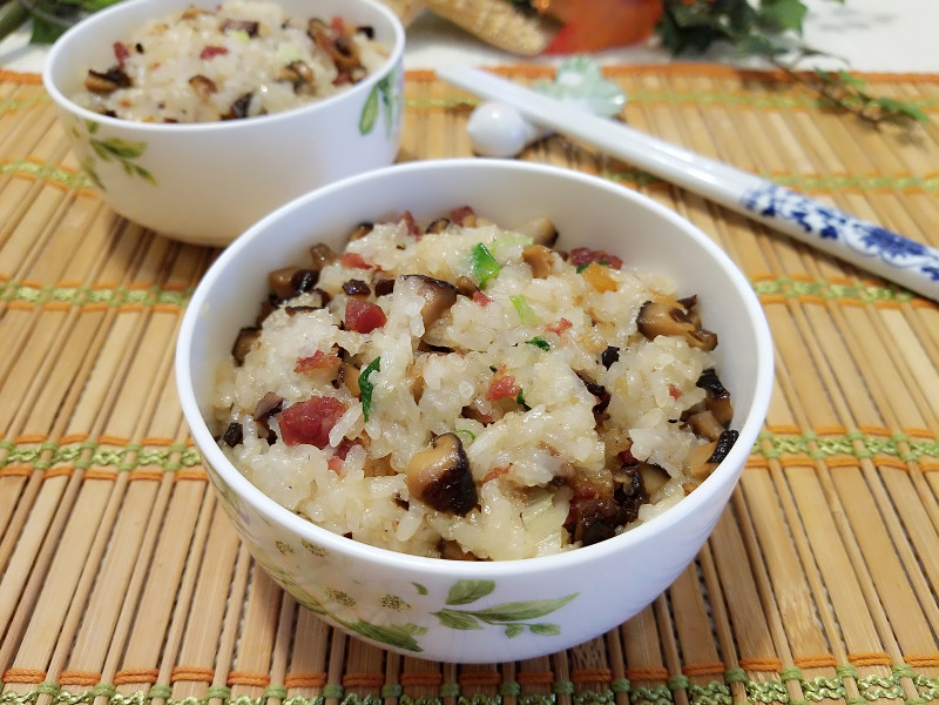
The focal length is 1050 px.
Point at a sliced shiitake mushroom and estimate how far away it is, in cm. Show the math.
Position in the image: (443, 476)
Opposite edges: (431, 442), (457, 515)
Size in pixels = sqrt((457 - 431)^2 + (515 - 442)^2) = 77 px
Real size ≈ 1.4 cm
Distance from the camera = focal length * real size / size in pixels = 1050 * 1.4 / 77 = 19.1 cm
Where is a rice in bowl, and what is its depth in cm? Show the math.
Position in the image: (471, 391)
Opposite edges: (217, 384), (728, 402)
Size in pixels = sqrt((728 - 217)^2 + (402 - 384)^2) = 511 px
Real size ≈ 10.3 cm
Distance from the camera = focal length * real size / size in pixels = 1050 * 10.3 / 511 = 21.2 cm
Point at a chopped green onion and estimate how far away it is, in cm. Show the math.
Position in the image: (367, 385)
Opposite edges: (365, 420), (376, 357)
Size in pixels = sqrt((376 - 365)^2 + (420 - 357)^2) = 64 px
Real size ≈ 1.2 cm
Distance from the camera = focal length * real size / size in pixels = 1050 * 1.2 / 64 = 19.7 cm
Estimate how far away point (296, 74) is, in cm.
30.6
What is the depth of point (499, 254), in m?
0.238
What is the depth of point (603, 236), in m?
0.258
